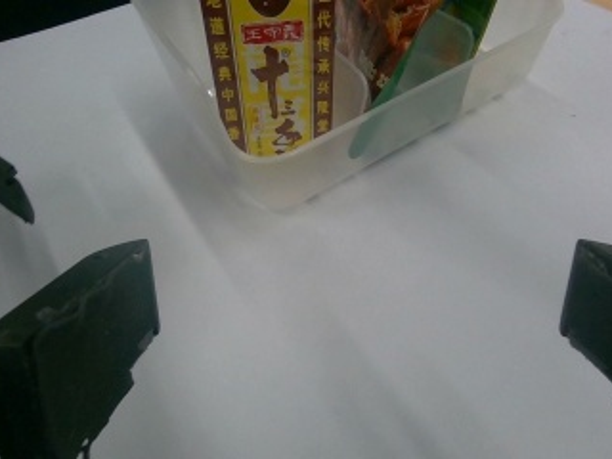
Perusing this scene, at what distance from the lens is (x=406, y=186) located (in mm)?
239

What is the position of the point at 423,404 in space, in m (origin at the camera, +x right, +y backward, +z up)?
(0.049, -0.170, -0.073)

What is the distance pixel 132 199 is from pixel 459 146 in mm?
202

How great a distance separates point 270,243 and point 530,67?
0.209 metres

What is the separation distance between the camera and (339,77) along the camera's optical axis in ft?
0.697

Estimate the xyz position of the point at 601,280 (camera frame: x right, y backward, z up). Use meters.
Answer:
(0.053, -0.073, -0.009)

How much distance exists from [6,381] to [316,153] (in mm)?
160

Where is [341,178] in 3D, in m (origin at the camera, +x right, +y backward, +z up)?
(0.020, -0.237, 0.029)

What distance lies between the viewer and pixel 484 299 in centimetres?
19.4

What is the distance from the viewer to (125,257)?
7.9 centimetres

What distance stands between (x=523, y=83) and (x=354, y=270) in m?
0.190

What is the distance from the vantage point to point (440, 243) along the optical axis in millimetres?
214

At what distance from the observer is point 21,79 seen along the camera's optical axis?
343 millimetres

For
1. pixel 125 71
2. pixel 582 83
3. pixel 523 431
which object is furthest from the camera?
pixel 125 71

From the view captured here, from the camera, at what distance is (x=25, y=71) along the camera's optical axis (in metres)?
0.350

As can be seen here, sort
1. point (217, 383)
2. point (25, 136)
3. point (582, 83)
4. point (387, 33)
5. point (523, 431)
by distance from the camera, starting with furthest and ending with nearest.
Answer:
point (25, 136) → point (582, 83) → point (387, 33) → point (217, 383) → point (523, 431)

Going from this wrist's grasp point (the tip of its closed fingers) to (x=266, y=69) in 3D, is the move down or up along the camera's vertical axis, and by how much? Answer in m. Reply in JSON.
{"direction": "up", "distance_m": 0.083}

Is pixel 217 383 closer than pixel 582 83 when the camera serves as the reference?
Yes

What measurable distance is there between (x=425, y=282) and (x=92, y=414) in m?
0.165

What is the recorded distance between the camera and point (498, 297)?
0.194m

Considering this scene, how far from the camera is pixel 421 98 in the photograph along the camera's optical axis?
0.217 m

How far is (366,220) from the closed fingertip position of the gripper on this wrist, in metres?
0.118

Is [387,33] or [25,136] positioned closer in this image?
[387,33]

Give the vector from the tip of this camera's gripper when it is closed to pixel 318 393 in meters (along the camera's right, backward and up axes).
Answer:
(-0.008, -0.066, -0.064)

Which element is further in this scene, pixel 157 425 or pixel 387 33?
pixel 387 33

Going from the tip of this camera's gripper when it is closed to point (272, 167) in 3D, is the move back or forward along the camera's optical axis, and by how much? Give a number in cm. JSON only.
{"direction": "forward", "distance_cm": 8.1}

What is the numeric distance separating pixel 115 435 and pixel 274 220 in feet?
0.408
